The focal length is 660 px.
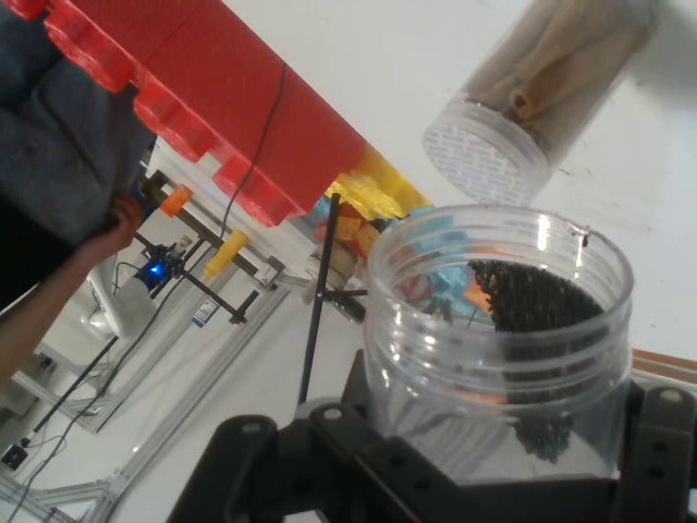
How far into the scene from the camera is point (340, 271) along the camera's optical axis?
46.10 inches

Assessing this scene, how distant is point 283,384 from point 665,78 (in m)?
1.974

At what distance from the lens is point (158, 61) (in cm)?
87.4

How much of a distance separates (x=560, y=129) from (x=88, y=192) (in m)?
0.868

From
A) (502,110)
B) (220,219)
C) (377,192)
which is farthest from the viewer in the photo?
(220,219)

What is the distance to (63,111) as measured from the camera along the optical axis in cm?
98.9

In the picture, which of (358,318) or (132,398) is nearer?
(358,318)

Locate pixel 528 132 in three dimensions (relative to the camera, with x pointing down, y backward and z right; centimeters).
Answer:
(-5.8, -30.4, 8.1)

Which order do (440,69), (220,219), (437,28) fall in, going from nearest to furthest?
1. (437,28)
2. (440,69)
3. (220,219)

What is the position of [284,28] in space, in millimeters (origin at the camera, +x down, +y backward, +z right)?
(-216, -619, -64)

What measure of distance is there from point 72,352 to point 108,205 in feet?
11.659

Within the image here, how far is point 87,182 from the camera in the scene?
101.1 cm

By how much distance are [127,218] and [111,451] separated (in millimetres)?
2320

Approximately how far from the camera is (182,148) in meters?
0.940

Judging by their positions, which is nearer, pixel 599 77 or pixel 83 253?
pixel 599 77

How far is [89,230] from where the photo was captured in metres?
1.067

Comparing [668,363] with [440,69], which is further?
[668,363]

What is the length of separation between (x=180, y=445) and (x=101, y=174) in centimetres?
181.1

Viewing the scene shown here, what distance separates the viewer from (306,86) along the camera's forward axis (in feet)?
3.039

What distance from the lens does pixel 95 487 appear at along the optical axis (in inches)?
106.22

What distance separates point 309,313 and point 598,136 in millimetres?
2000

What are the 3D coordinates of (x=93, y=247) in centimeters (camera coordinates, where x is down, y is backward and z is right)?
(-1.9, -108.7, -42.5)

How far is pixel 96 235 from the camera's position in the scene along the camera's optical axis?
108.3cm
